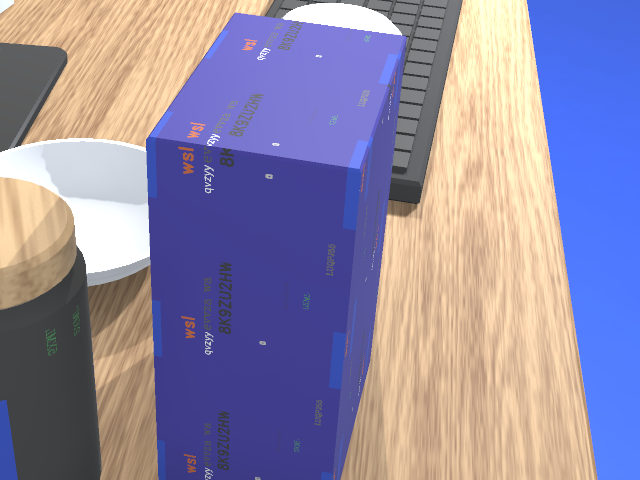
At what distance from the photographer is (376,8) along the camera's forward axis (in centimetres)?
74.9

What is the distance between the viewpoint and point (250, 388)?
35.7 cm

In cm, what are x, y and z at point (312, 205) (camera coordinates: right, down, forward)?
(-0.2, -1.0, 31.2)

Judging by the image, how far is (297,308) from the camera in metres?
0.334

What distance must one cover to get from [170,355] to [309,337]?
4.9 cm

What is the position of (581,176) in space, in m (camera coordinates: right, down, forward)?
(0.524, -0.127, 2.160)

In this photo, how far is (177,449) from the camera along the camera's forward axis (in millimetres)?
380

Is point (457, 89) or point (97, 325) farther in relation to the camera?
point (457, 89)

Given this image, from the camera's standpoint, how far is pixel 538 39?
2.707 m

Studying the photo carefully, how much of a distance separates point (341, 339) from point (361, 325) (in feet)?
0.173

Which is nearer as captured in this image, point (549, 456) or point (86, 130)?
point (549, 456)

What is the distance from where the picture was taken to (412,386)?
45.6 cm

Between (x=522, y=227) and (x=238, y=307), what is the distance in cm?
26.1

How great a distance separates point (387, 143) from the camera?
0.373 metres

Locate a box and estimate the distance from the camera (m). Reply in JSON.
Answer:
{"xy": [269, 247], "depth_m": 0.323}

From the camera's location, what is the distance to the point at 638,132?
2.329 meters

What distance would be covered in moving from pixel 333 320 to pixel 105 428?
0.137m
